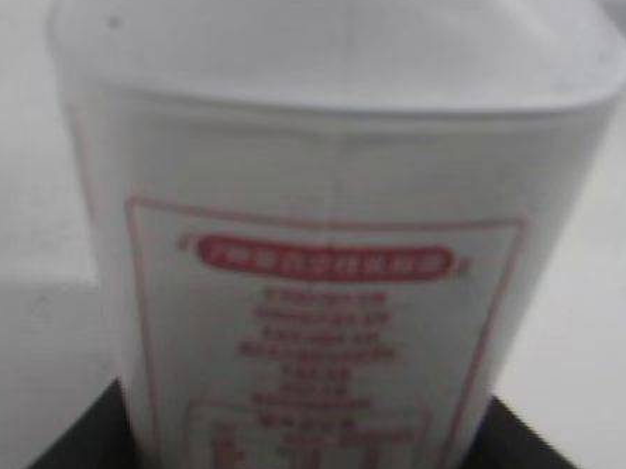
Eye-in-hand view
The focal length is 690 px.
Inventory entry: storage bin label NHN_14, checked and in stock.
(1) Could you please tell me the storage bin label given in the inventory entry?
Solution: NHN_14
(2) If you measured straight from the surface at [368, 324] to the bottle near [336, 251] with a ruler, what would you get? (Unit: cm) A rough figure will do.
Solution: It's about 1 cm.
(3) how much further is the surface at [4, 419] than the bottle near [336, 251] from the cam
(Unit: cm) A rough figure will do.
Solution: 5 cm.
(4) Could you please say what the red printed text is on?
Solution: On a white container
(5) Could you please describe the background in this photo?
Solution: Plain, pale grey-white background
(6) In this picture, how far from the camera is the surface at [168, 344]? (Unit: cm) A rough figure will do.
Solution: The depth is 8 cm.
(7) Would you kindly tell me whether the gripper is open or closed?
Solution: The dark gripper fingers look open, as they are spread apart at the lower edges.
